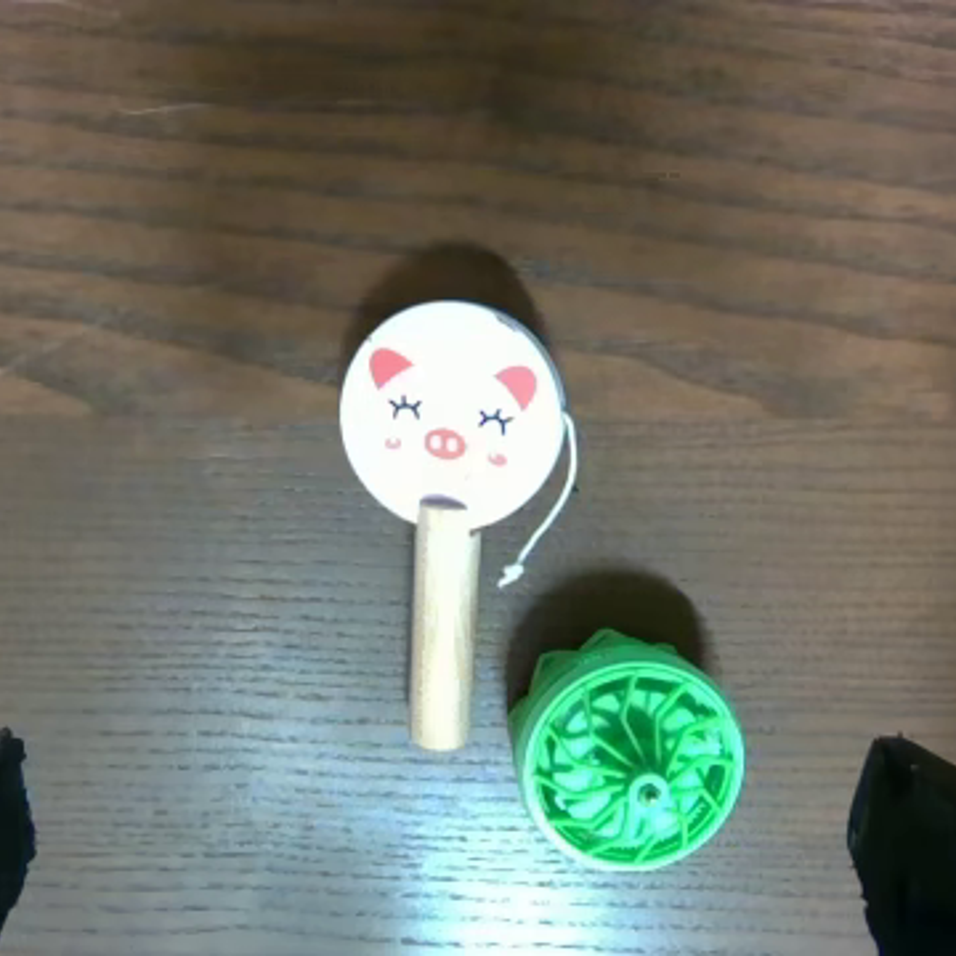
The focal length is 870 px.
[request] Taking the top-left corner as the origin, which would have the minimum y pixel coordinate, the wooden handle or the round green ridged toy?
[reply] the wooden handle
[request] If you crop this photo from the bottom edge upward, is the round green ridged toy the last of the two to be cut away, compared with the wooden handle?
[reply] no
[request] From the camera's view, which way should the round green ridged toy not be slid if it is meant to get closer to the wooden handle sideways: right or left?
[reply] right
[request] After the wooden handle and the round green ridged toy trade places, the wooden handle ends up on which side of where it started in the image, right or left?
[reply] right
